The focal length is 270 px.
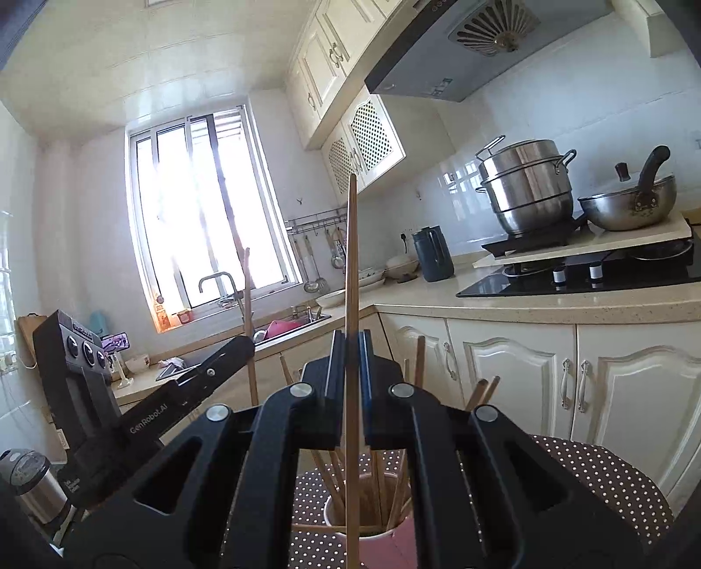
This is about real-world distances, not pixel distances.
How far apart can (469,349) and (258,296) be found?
121.1 cm

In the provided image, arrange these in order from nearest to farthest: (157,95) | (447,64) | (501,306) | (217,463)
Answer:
1. (217,463)
2. (501,306)
3. (447,64)
4. (157,95)

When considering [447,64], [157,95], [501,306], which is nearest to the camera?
[501,306]

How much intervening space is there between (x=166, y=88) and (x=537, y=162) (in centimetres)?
193.8

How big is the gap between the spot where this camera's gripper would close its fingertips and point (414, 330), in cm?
83.0

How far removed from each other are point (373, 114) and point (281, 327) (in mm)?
1076

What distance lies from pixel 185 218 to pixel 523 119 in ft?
6.06

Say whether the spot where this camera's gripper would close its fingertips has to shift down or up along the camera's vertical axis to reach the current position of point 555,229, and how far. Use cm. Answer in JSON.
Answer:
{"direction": "up", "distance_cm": 14.1}

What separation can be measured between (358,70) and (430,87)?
1.092ft

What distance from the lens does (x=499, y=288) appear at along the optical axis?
0.68 metres

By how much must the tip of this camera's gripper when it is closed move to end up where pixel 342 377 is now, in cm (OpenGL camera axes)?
(-0.4, 0.1, 4.4)

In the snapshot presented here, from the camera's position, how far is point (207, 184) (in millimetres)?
1497

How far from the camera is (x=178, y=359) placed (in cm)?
111.4

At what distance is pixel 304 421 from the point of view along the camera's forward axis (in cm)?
6.6

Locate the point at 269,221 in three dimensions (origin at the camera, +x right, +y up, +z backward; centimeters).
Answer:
(-51.6, 30.5, -162.5)

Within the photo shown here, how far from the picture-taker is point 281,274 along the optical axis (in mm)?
1641

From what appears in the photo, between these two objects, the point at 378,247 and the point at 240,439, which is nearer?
the point at 240,439

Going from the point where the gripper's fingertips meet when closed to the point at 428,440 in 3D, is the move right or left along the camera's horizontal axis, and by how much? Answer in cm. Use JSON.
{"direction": "right", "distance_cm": 1.8}

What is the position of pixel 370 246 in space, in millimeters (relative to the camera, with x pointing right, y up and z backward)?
(124, 152, -1764)

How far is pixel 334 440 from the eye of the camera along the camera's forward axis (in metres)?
0.06

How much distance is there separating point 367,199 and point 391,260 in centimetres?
42.0

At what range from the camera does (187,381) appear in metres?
0.11

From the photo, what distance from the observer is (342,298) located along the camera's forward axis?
138.5 centimetres

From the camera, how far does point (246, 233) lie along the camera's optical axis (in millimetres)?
1583

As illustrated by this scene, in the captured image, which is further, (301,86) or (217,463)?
(301,86)

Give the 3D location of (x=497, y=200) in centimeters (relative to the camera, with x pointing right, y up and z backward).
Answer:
(42.2, 20.1, -68.5)
